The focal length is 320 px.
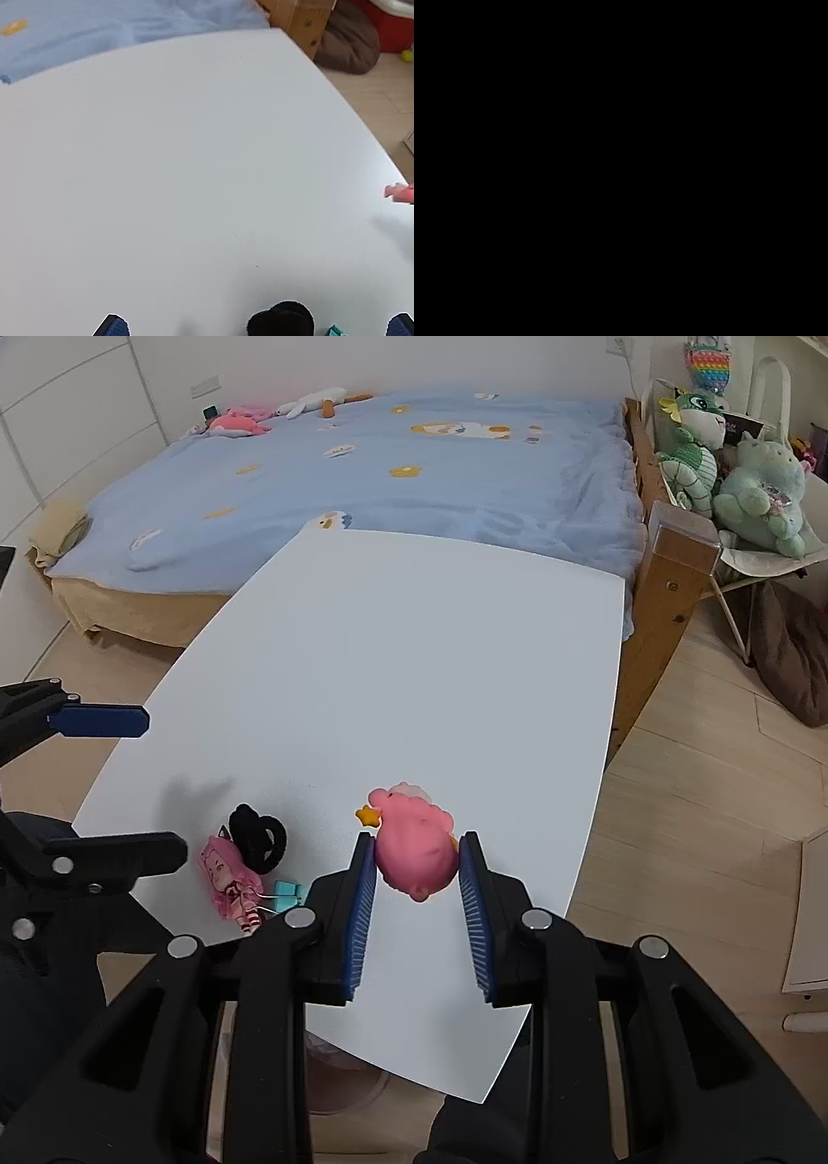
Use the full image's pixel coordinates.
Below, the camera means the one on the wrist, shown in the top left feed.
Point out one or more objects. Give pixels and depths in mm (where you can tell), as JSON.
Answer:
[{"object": "red box", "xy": [389, 22], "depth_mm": 1175}, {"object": "blue cover", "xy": [47, 12], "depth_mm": 583}, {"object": "white table", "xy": [161, 172], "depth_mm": 225}, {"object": "black hair tie", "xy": [281, 328]}]

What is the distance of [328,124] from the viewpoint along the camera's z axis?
26.6 cm

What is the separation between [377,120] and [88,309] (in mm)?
1123

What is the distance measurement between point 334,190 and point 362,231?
0.123ft

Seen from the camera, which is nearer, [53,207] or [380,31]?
[53,207]

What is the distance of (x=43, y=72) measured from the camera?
0.995 feet

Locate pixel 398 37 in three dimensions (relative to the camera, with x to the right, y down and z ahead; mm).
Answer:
(878, -689, 1255)

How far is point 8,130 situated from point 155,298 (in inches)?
8.19

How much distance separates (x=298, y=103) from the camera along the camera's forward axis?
0.281 meters

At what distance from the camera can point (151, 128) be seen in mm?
251

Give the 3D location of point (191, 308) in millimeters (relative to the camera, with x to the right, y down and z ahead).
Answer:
(-11, 79, 168)

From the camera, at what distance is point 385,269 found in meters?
0.185

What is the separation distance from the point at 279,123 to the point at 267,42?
0.450 ft

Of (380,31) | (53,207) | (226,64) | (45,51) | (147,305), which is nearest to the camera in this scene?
(147,305)

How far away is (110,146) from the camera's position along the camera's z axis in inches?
9.40

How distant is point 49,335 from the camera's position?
0.154 metres

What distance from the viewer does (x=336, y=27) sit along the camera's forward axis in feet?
4.002

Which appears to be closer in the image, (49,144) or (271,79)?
(49,144)
